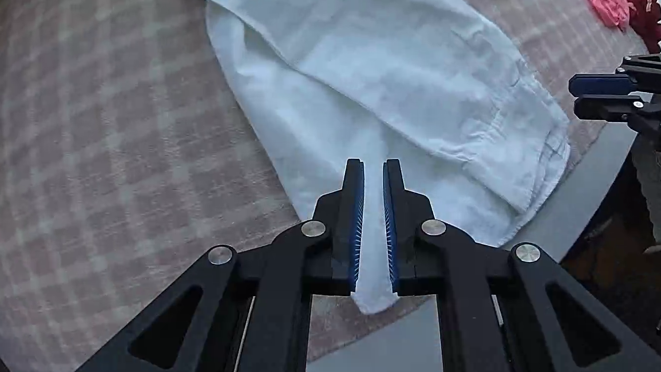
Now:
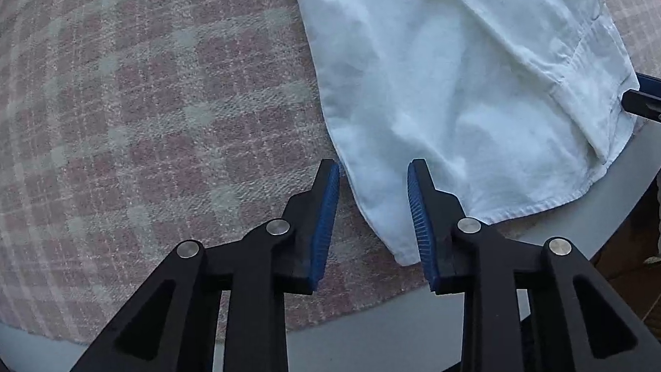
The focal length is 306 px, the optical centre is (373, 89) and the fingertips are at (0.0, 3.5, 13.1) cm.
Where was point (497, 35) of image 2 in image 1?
[408, 137]
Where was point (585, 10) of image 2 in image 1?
[503, 79]
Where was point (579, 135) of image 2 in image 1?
[495, 197]
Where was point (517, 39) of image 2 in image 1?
[428, 134]
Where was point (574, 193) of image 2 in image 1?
[499, 241]
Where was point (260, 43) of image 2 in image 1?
[236, 172]
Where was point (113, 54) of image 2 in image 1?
[127, 186]
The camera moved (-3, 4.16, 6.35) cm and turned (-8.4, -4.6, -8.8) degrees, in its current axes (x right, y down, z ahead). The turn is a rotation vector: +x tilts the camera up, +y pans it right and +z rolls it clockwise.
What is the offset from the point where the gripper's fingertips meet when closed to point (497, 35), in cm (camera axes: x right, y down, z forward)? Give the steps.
Match in image 1: (408, 137)
Lens distortion: too large to triangulate
Depth ≈ 17.3 cm
Right of the camera ≈ 7.5 cm
Down from the camera ≈ -3.3 cm
Offset = (right, down, depth) − fingertips = (7.5, -3.3, 17.3) − (0.0, 3.5, 13.1) = (7.5, -6.8, 4.2) cm
Between the fingers? no
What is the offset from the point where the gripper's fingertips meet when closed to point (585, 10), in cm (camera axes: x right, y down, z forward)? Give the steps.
Match in image 1: (503, 79)
Lens distortion: too large to triangulate
Depth ≈ 19.6 cm
Right of the camera ≈ 17.0 cm
Down from the camera ≈ -6.3 cm
Offset = (right, down, depth) − fingertips = (17.0, -6.3, 19.6) − (0.0, 3.5, 13.1) = (17.0, -9.8, 6.5) cm
Between the fingers? no
